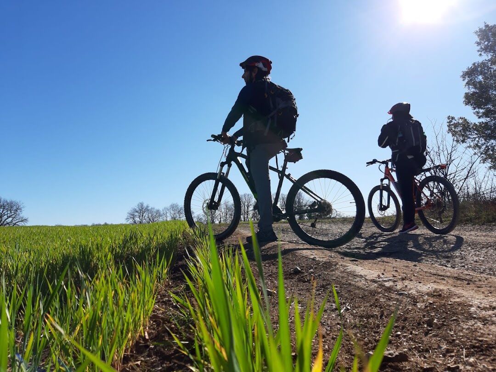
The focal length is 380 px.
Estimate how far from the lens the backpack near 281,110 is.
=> 2.88 m.
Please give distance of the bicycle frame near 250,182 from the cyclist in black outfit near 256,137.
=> 0.52 m.
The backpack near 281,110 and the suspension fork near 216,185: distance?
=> 1.04 m.
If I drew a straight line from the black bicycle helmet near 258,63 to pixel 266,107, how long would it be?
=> 0.41 m.
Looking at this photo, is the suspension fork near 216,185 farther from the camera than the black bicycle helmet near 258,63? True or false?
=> True.
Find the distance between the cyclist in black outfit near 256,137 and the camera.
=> 2.98 m.
